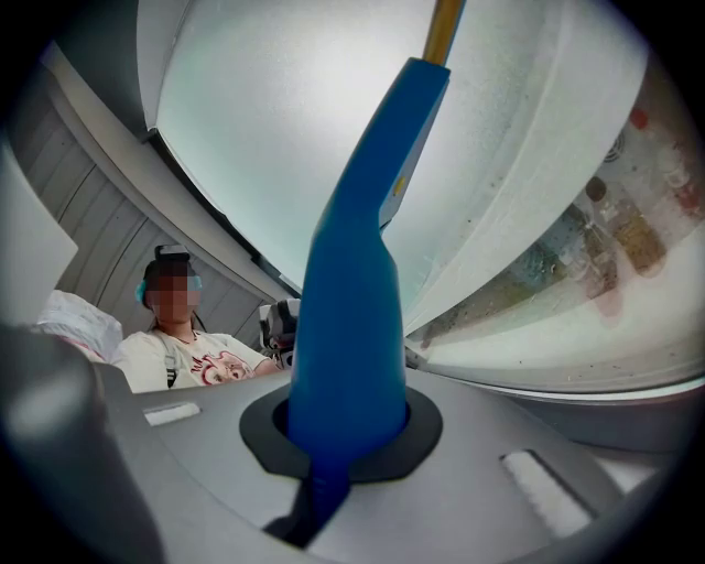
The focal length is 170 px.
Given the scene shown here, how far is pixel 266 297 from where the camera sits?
101.44 inches

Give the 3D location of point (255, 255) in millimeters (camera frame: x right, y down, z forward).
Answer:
(-1182, -260, 1876)

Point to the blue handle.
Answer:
(364, 274)

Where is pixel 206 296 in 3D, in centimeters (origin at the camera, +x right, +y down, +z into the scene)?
(-191.8, 27.7, 179.1)

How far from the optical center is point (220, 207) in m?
0.839

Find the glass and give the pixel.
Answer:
[297, 99]

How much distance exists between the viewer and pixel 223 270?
1.682 metres

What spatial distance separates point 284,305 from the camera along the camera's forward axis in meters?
0.204

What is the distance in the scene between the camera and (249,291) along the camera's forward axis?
87.32 inches

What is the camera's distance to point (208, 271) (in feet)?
5.561

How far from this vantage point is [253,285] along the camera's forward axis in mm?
2185

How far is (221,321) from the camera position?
216.3 centimetres
